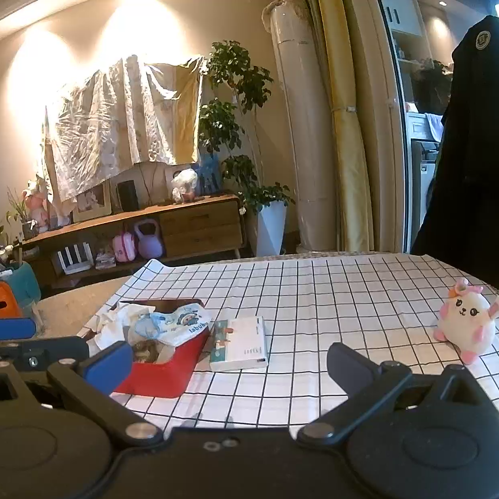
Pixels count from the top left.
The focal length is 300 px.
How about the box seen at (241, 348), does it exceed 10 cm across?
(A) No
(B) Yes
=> A
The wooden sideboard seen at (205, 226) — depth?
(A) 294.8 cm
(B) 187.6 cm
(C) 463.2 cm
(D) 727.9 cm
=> B
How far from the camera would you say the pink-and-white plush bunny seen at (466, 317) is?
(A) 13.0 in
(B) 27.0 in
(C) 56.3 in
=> A
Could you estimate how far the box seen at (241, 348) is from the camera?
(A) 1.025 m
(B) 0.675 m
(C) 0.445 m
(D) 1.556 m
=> C
